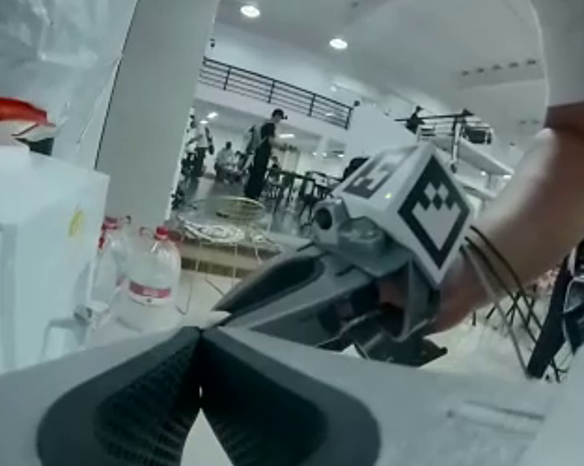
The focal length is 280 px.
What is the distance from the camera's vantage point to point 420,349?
0.216 m

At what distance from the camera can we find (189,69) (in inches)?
47.16

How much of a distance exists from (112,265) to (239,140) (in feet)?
12.317

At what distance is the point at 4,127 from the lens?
0.420 ft

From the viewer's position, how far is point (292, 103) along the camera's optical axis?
4.575m

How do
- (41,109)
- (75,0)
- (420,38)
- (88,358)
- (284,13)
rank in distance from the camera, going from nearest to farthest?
(88,358) < (75,0) < (41,109) < (284,13) < (420,38)

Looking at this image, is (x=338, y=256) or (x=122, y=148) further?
(x=122, y=148)

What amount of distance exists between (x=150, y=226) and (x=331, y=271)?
4.429 feet

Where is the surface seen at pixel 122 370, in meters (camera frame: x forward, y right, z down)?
(0.067, -0.045, 0.041)

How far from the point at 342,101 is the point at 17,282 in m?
5.432

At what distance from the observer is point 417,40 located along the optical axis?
2921mm

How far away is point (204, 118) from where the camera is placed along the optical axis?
13.637 ft

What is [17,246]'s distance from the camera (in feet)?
0.316

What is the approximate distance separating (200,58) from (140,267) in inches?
43.44

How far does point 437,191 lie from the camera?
0.577 ft

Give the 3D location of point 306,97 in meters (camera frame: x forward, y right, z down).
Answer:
(4.643, 0.351, -2.299)

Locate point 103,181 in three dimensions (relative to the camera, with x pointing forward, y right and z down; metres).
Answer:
(0.283, -0.223, -0.059)

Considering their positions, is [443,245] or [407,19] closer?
[443,245]

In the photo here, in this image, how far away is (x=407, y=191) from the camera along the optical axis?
6.58 inches

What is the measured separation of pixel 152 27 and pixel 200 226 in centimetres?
119.5

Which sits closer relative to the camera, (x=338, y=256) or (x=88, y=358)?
(x=88, y=358)

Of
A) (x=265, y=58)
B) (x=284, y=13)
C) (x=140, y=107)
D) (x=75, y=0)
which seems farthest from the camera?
(x=265, y=58)

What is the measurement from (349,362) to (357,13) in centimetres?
352.0
